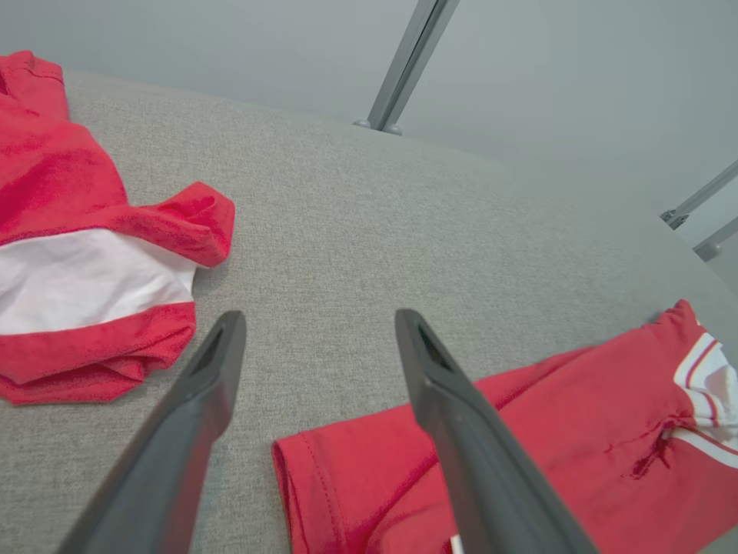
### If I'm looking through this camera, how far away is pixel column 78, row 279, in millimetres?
Around 130 millimetres.

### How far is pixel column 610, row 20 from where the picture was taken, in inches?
Around 27.1 inches.

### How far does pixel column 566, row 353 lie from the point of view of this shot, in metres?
Around 0.283 metres.

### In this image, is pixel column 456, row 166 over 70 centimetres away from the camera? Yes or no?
No.

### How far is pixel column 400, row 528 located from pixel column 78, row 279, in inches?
Around 6.4 inches.

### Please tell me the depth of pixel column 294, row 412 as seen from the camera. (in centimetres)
Around 18.6 centimetres.

